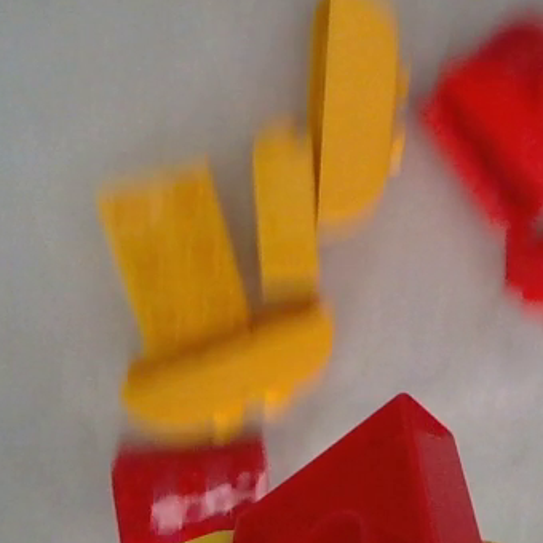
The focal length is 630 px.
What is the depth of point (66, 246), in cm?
18.8
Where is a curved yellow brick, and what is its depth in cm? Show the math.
Position in the image: (182, 393)
Opposite edges: (134, 417), (332, 349)
Apparent size = √((332 − 134)² + (417 − 349)²) = 209 px
Actual size ≈ 5.8 cm
Depth = focal length × actual size ÷ apparent size = 630 × 5.8 ÷ 209 = 17.5 cm
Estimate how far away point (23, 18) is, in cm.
17.1
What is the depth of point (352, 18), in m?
0.159
